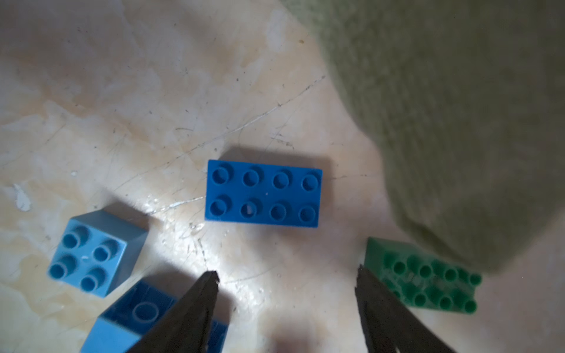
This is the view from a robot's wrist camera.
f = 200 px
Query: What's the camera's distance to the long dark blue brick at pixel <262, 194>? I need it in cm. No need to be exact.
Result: 11 centimeters
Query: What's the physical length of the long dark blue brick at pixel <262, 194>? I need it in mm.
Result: 65 millimeters
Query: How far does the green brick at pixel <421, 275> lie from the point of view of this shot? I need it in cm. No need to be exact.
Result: 12 centimeters
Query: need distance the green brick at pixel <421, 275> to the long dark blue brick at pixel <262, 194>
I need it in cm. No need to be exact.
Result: 11 centimeters
